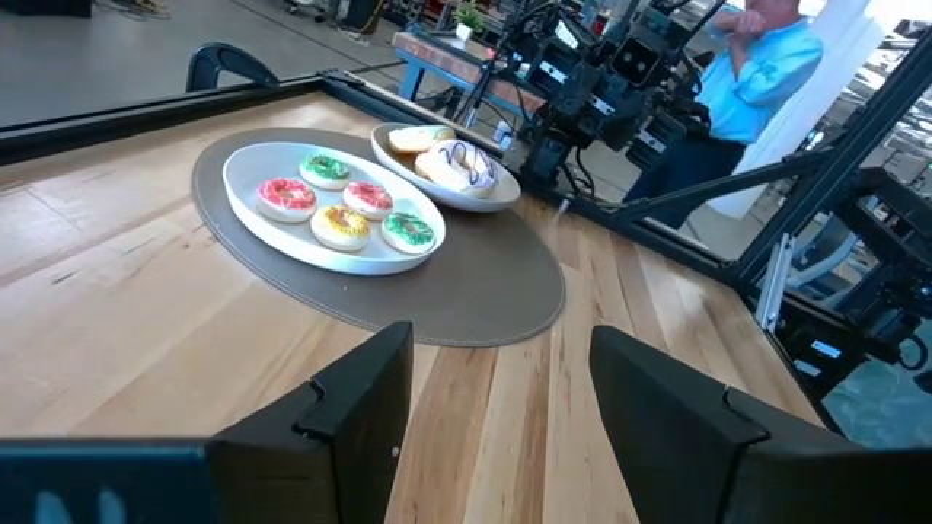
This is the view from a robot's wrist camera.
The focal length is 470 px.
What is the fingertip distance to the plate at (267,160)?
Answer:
0.414m.
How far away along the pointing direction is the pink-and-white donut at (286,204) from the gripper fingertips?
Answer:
0.288m.
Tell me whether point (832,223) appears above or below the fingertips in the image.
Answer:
Above.
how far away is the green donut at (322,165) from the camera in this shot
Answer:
0.478m.
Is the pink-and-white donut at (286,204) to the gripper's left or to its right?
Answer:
Left.
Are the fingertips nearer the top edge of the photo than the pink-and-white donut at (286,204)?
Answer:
No.
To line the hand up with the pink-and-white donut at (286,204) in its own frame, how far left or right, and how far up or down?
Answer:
Left 0.163m, down 0.029m.
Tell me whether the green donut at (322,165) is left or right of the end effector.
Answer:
Left.
